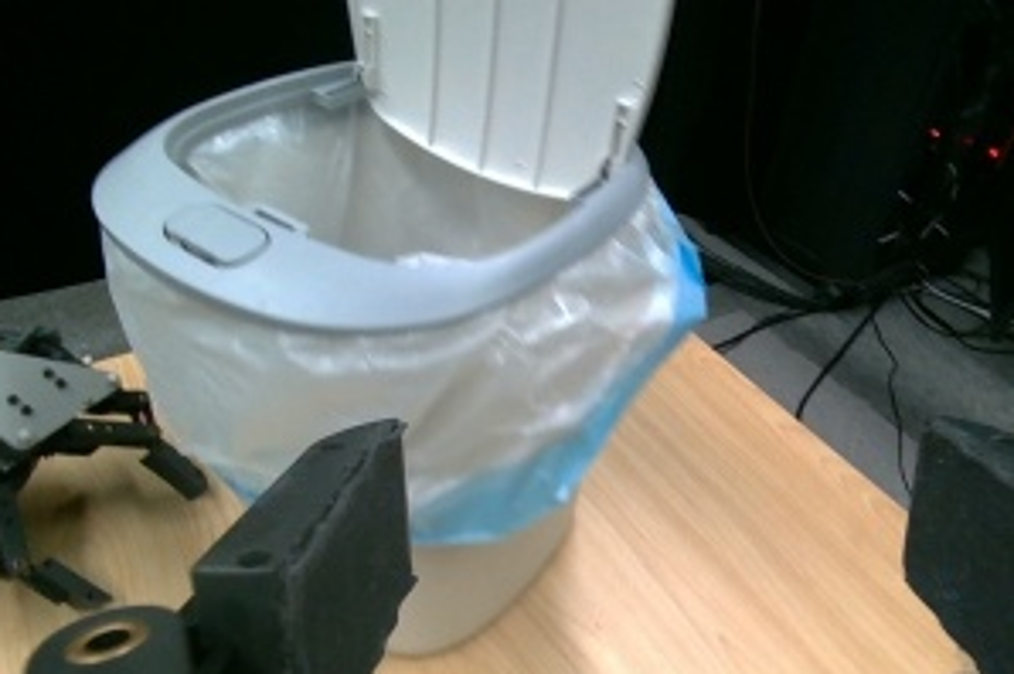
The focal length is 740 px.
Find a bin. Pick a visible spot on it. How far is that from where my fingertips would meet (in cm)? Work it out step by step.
Where the fingertips would meet: at (652, 451), depth ~ 11.2 cm
Bin: at (386, 291), depth ~ 23.9 cm
Forward = object depth - fingertip depth = 23.9 - 11.2 = 12.7 cm
Right of the fingertips ~ -7.6 cm
Down from the fingertips ~ -4.4 cm
Straight-line distance = sqrt(forward**2 + right**2 + down**2) = sqrt(12.7**2 + (-7.6)**2 + (-4.4)**2) = 15.4 cm
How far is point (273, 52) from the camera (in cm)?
130.9
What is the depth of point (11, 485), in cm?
38.8
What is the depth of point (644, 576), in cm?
46.3
